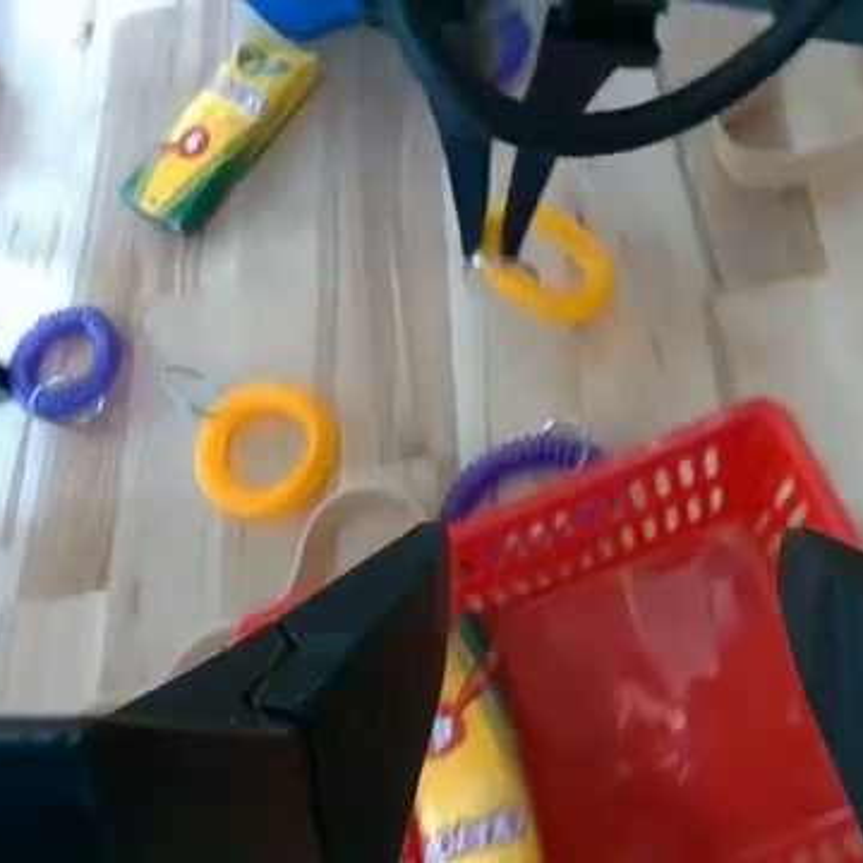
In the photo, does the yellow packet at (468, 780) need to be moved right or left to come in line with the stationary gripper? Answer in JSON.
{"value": "right"}
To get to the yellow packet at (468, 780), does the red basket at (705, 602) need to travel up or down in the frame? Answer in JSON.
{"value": "down"}
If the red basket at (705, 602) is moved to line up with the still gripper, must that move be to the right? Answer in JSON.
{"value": false}
